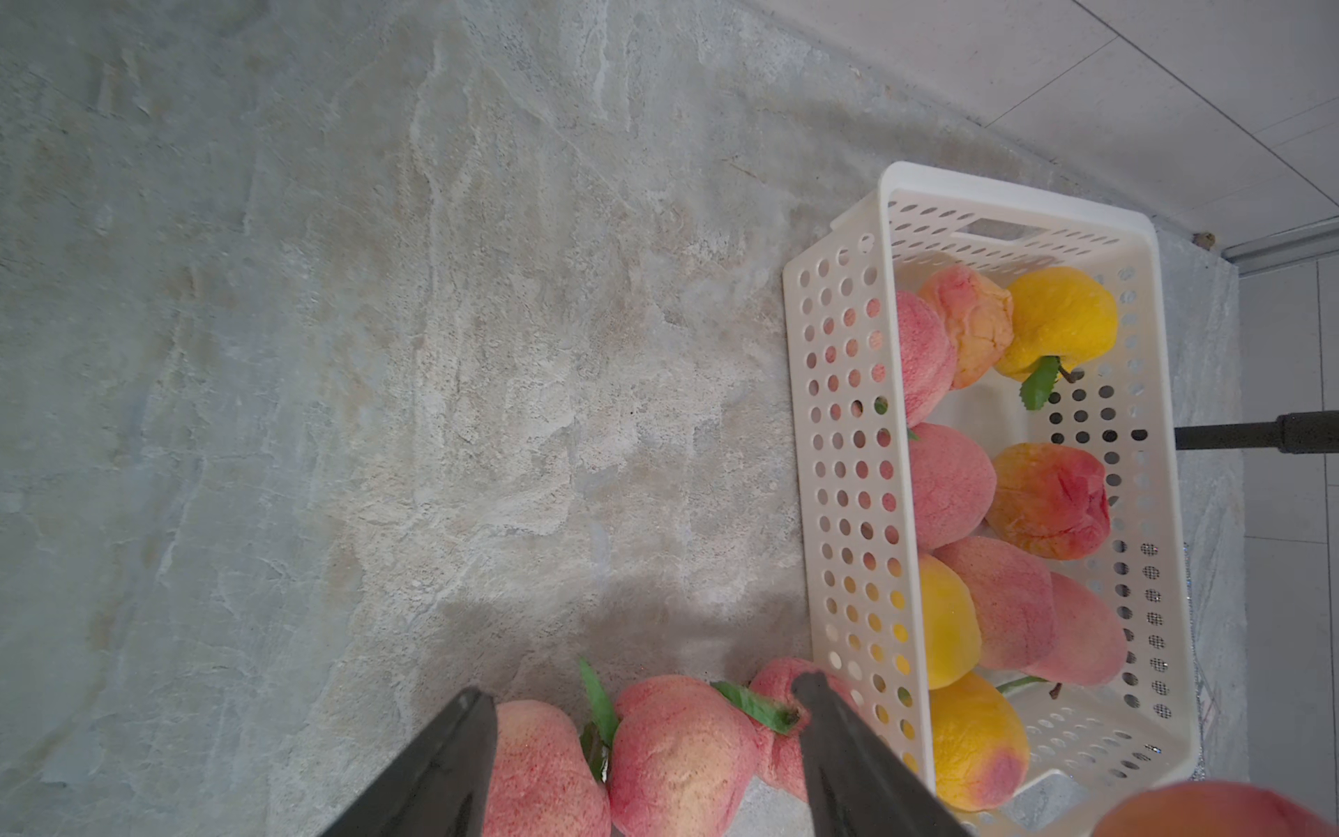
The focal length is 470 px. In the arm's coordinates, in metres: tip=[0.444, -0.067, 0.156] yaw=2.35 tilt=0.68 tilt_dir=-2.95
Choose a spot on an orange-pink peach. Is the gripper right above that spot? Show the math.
Orange-pink peach: at (1006, 577)
Where the gripper would land: (533, 572)
Offset right in the picture: about 0.258 m
Offset up in the picture: about -0.013 m
Picture right, in the arm's axes = (cos(yaw), sin(yaw)) = (cos(2.35), sin(2.35)) = (-0.703, 0.711)
Picture up, in the arm's axes = (-sin(yaw), cos(yaw)) = (-0.711, -0.703)
Move = offset right * picture right + offset up * picture up = 0.258 * (-0.703, 0.711) + (-0.013) * (-0.711, -0.703) = (-0.172, 0.193) m
Target = tip + move = (0.444, -0.067) + (-0.172, 0.193) = (0.272, 0.126) m
Distance to move = sqrt((-0.172)^2 + 0.193^2) = 0.259 m
Lined up (within 0.02 m)? 0.259 >= 0.02, so no
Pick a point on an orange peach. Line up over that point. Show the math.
Orange peach: at (1048, 513)
Where the gripper would land: (533, 572)
Offset right in the picture: about 0.314 m
Offset up in the picture: about 0.019 m
Picture right, in the arm's axes = (cos(yaw), sin(yaw)) = (cos(2.35), sin(2.35)) = (-0.703, 0.711)
Picture up, in the arm's axes = (-sin(yaw), cos(yaw)) = (-0.711, -0.703)
Move = offset right * picture right + offset up * picture up = 0.314 * (-0.703, 0.711) + 0.019 * (-0.711, -0.703) = (-0.234, 0.210) m
Target = tip + move = (0.444, -0.067) + (-0.234, 0.210) = (0.210, 0.143) m
Distance to move = sqrt((-0.234)^2 + 0.210^2) = 0.314 m
Lined up to begin with (within 0.02 m)? 0.314 >= 0.02, so no
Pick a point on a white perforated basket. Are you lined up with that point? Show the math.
White perforated basket: at (1118, 736)
Where the gripper would land: (533, 572)
Offset right in the picture: about 0.385 m
Offset up in the picture: about -0.126 m
Picture right, in the arm's axes = (cos(yaw), sin(yaw)) = (cos(2.35), sin(2.35)) = (-0.703, 0.711)
Picture up, in the arm's axes = (-sin(yaw), cos(yaw)) = (-0.711, -0.703)
Move = offset right * picture right + offset up * picture up = 0.385 * (-0.703, 0.711) + (-0.126) * (-0.711, -0.703) = (-0.181, 0.362) m
Target = tip + move = (0.444, -0.067) + (-0.181, 0.362) = (0.263, 0.295) m
Distance to move = sqrt((-0.181)^2 + 0.362^2) = 0.405 m
Lined up (within 0.02 m)? 0.405 >= 0.02, so no
